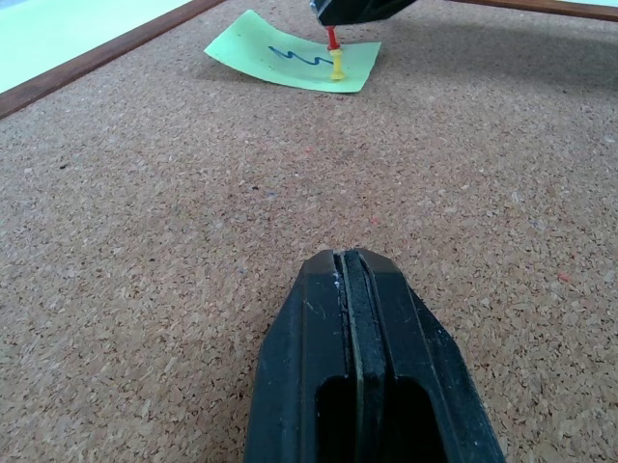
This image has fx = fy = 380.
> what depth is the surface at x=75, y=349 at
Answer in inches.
3.8 in
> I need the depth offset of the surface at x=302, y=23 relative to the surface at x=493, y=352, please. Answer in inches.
5.6 in
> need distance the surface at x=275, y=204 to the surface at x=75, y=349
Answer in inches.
2.8 in
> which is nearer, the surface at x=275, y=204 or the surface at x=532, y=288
the surface at x=532, y=288
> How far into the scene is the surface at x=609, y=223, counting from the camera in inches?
4.7 in
